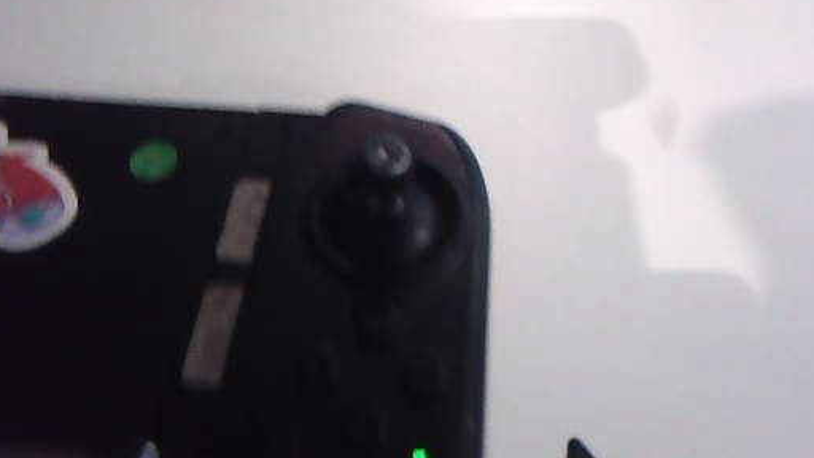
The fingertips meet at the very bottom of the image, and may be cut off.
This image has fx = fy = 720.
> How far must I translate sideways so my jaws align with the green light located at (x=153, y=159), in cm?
5.2cm left to line up with the green light located at (x=153, y=159).
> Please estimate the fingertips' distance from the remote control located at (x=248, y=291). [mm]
47mm, roughly.
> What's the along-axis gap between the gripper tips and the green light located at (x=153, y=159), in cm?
Around 7.3cm to go.
